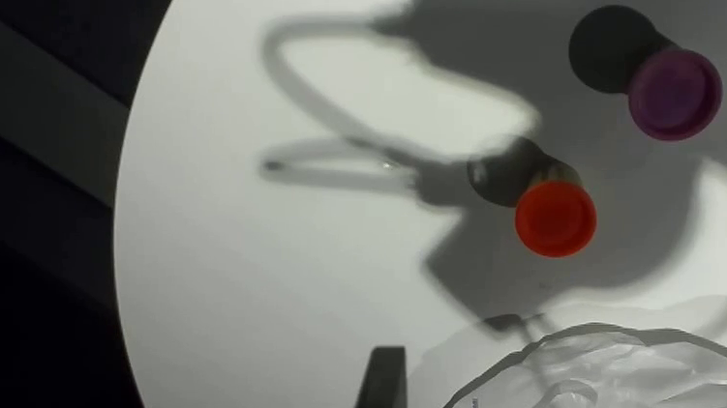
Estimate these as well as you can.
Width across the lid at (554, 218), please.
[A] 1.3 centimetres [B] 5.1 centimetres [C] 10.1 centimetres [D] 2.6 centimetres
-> B
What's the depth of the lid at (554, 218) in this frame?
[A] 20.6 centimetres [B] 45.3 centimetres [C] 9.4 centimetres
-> B
